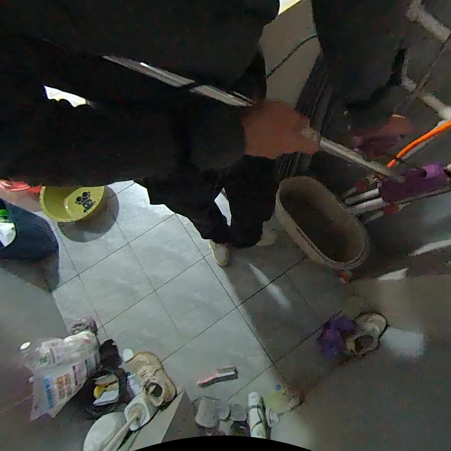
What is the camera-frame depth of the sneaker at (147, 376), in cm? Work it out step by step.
Edge pixels: (133, 354), (171, 401)
Real span across the view ~ 26.6 cm
Apparent span = sqrt((171 - 133)**2 + (401 - 354)**2) = 60 px
Focal length ~ 230 px
Depth = focal length * real span / apparent span = 230 * 26.6 / 60 = 102.0 cm
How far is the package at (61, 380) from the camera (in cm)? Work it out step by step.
Edge pixels: (53, 338), (53, 417)
Real span across the view ~ 31.1 cm
Apparent span = 417 - 338 = 79 px
Depth = focal length * real span / apparent span = 230 * 31.1 / 79 = 90.5 cm
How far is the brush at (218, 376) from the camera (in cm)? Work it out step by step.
Edge pixels: (197, 382), (238, 371)
Real span across the view ~ 19.0 cm
Apparent span = sqrt((238 - 197)**2 + (382 - 371)**2) = 42 px
Depth = focal length * real span / apparent span = 230 * 19.0 / 42 = 104.0 cm
